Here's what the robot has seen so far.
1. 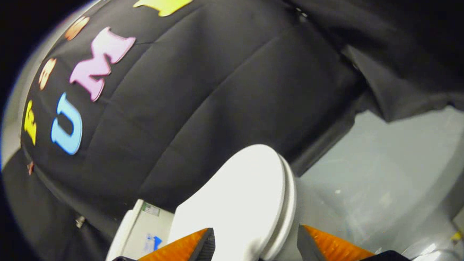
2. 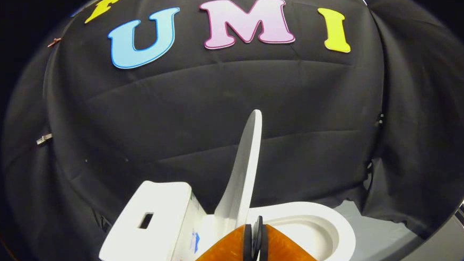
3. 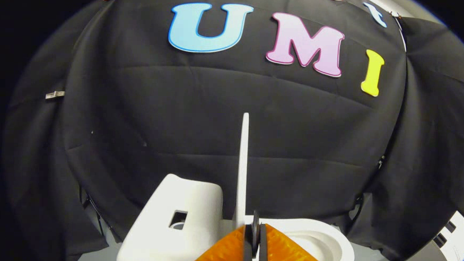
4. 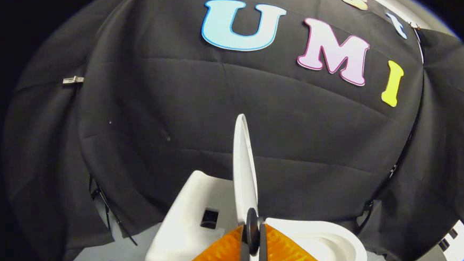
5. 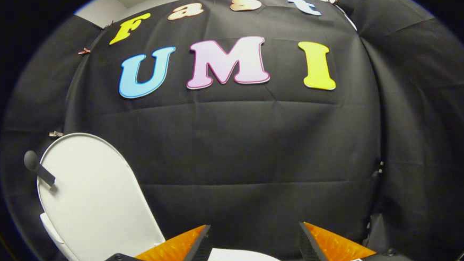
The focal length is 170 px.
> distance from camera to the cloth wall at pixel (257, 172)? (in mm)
672
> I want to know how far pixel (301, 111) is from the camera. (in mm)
696
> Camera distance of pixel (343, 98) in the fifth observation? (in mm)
687
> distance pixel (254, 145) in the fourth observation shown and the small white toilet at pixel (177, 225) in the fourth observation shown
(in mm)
493
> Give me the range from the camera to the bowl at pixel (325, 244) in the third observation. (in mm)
453
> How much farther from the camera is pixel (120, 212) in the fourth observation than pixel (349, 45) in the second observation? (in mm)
112
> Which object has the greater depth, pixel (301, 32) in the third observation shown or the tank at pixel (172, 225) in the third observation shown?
pixel (301, 32) in the third observation shown
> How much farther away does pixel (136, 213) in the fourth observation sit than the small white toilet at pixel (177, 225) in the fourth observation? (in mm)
478
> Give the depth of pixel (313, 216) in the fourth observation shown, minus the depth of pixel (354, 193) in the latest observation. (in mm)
217
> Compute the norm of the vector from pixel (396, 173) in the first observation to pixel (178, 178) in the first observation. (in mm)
879
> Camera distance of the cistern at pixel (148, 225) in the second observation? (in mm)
320
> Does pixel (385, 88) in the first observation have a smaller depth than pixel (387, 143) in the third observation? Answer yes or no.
Yes.
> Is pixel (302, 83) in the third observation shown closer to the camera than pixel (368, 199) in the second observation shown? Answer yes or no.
Yes.
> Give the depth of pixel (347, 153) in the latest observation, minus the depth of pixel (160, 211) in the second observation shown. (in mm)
275
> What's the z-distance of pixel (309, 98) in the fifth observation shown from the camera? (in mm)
702
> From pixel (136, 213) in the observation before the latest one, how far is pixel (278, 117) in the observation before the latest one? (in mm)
918
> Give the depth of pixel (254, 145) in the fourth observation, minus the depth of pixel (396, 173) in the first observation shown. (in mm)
347
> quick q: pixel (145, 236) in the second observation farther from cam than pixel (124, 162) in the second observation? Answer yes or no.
No.
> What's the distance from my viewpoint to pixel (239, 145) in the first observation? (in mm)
724
